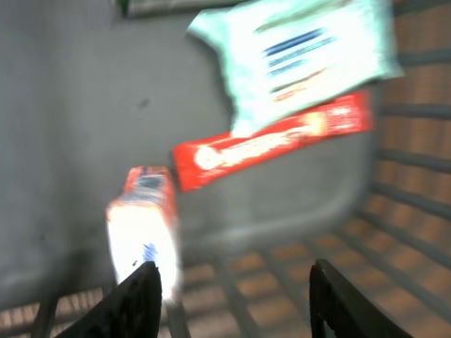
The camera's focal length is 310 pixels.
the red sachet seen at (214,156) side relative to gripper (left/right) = left
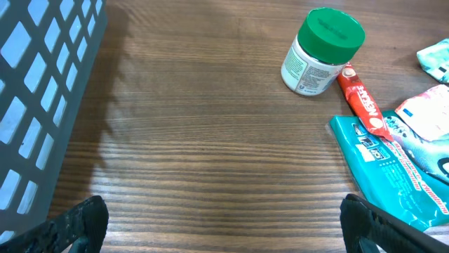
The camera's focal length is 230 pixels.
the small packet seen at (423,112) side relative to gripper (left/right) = right
